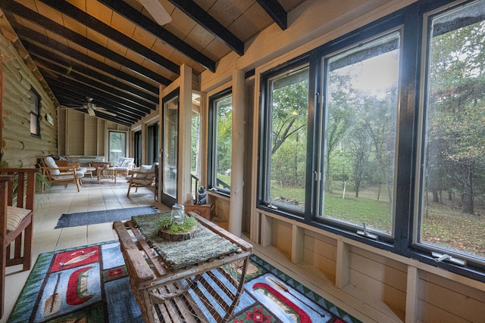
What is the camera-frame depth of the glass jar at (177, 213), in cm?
139.2
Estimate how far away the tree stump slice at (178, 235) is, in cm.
125.2
